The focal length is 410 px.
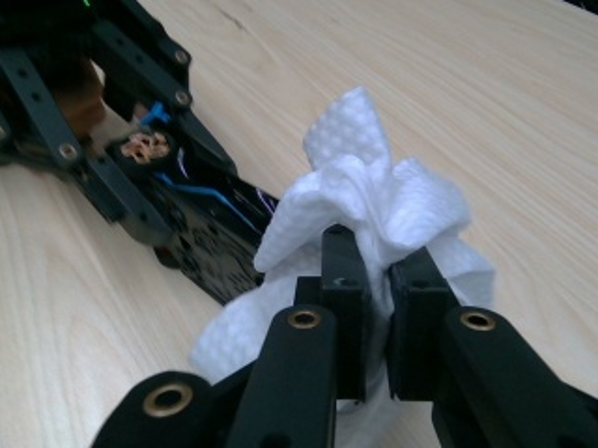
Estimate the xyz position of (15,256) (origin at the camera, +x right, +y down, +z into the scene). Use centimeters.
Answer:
(-13.4, 1.6, 20.2)

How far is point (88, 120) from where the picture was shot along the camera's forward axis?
0.23 metres

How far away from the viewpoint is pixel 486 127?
27.3 cm

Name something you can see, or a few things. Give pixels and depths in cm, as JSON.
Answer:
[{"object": "white wipe", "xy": [370, 200], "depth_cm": 9.3}]

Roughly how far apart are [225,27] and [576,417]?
0.38 meters

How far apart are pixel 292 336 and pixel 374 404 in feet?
0.12

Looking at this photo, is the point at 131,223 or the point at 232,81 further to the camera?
the point at 232,81

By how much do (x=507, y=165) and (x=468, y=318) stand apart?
21.5 cm

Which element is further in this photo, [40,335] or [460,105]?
[460,105]

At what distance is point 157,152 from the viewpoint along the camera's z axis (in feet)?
0.56

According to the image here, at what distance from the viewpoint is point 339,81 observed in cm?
30.7

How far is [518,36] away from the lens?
0.36 meters

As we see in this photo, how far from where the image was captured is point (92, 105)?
22.3 centimetres

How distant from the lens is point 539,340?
17.3 cm

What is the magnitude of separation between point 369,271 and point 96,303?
145 mm

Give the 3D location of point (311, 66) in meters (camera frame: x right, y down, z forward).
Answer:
(0.010, -0.125, 0.321)

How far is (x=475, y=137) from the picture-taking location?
267 mm

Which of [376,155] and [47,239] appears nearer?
[376,155]
